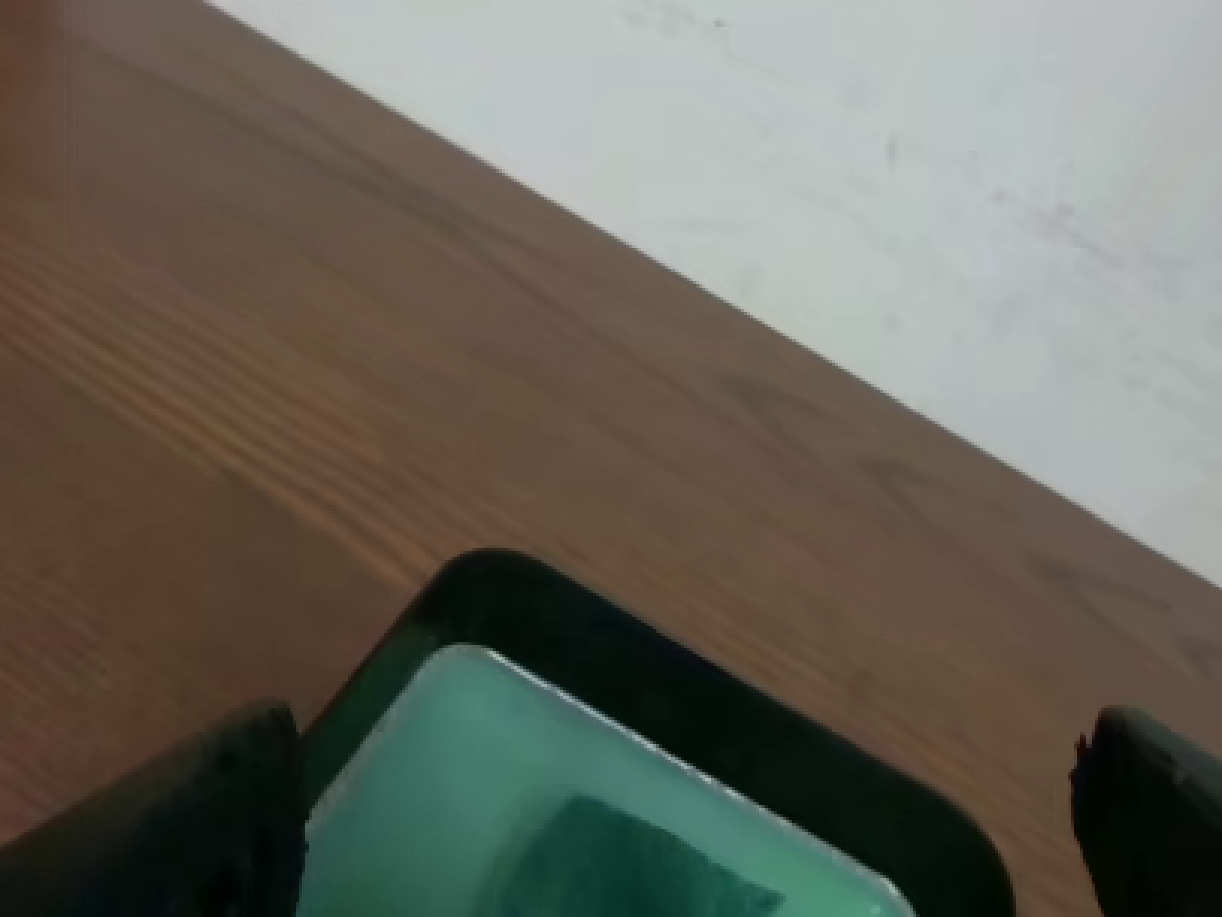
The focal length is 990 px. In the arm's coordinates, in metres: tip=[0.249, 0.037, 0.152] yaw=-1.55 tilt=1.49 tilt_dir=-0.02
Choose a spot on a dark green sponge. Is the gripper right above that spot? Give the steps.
Dark green sponge: pixel (609, 888)
Going straight down, the gripper lands: below the picture
Gap right in the picture: about 0.056 m
Gap up in the picture: about 0.093 m
Picture right, in the arm's axes = (cos(yaw), sin(yaw)) = (cos(-1.55), sin(-1.55)) = (0.021, -1.000)
Picture up, in the arm's axes = (-sin(yaw), cos(yaw)) = (1.000, 0.021)
Move = gap right * picture right + gap up * picture up = 0.056 * (0.021, -1.000) + 0.093 * (1.000, 0.021) = (0.094, -0.054) m
Goal = tip + move = (0.249, 0.037) + (0.094, -0.054) = (0.343, -0.017) m
Distance to move = sqrt(0.094^2 + (-0.054)^2) = 0.108 m
Lined up (within 0.02 m)? 0.108 >= 0.02, so no
